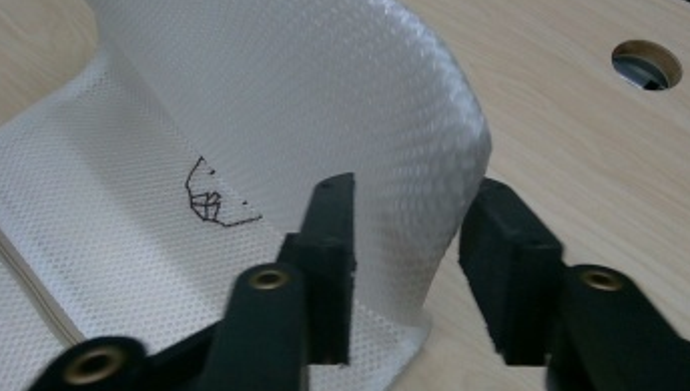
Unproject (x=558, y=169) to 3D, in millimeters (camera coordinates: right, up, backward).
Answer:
(137, 17, -271)

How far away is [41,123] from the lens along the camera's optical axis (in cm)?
31.3

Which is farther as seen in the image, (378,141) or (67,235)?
(67,235)

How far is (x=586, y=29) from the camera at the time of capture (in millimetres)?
323

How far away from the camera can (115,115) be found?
31.2 centimetres

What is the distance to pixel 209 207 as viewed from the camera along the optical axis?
0.274 metres

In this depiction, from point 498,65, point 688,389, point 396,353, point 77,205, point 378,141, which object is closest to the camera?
point 688,389

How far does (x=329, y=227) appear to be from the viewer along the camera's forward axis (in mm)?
80

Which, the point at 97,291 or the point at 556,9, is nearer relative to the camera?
the point at 97,291

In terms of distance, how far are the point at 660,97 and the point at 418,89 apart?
11.42 inches

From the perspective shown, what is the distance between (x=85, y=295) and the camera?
10.00 inches

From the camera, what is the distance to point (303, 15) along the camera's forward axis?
116 millimetres

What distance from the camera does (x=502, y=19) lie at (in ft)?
1.092

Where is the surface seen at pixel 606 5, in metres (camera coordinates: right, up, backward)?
(0.211, 0.154, -0.333)

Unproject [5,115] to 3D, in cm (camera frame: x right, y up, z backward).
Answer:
(-23.9, 5.7, -31.8)

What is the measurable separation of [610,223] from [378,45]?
8.79 inches

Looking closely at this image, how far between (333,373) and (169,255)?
0.117m

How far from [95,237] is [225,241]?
79 millimetres

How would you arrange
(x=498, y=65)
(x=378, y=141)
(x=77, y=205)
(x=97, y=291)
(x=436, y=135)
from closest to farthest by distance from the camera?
(x=436, y=135)
(x=378, y=141)
(x=97, y=291)
(x=77, y=205)
(x=498, y=65)

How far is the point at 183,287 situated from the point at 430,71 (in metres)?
0.210

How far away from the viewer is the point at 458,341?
9.04 inches

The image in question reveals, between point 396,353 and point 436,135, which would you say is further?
point 396,353

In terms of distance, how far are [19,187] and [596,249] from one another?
0.360 meters
